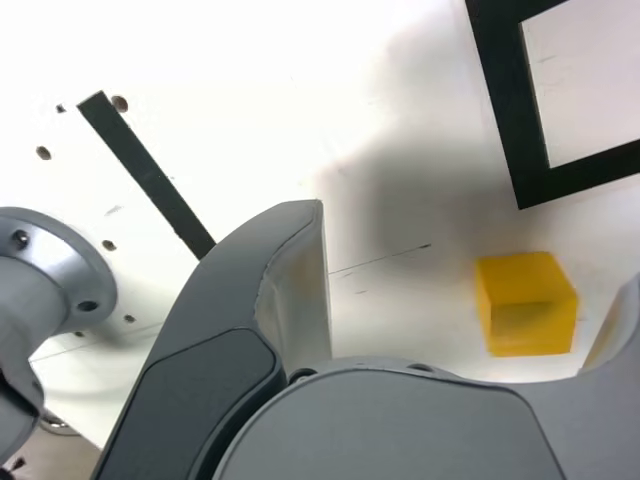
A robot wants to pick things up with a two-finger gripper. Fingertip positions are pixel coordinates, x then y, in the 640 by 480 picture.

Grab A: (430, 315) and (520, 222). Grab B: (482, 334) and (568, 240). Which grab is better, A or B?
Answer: B

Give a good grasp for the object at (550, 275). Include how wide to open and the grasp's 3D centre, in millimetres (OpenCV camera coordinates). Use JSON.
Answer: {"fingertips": [[457, 295], [576, 287]], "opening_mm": 64, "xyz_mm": [113, 29, 222]}

